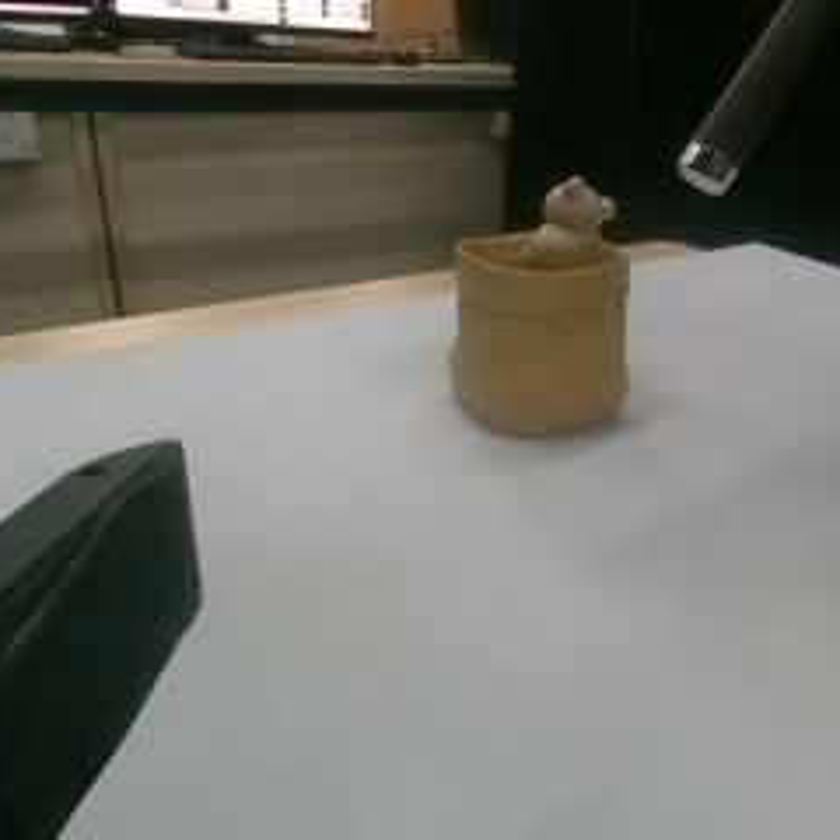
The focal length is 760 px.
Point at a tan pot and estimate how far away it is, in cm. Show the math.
Pixel: (540, 379)
Endpoints: (460, 334), (624, 334)
Apparent size = 624 - 460 = 164 px
Real size: about 7.3 cm
Depth = focal length * real size / apparent size = 760 * 7.3 / 164 = 33.8 cm
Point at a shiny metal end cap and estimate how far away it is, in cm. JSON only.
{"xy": [705, 166], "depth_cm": 24.9}
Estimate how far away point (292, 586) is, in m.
0.25
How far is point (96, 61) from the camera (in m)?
1.23
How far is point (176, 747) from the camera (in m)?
0.19
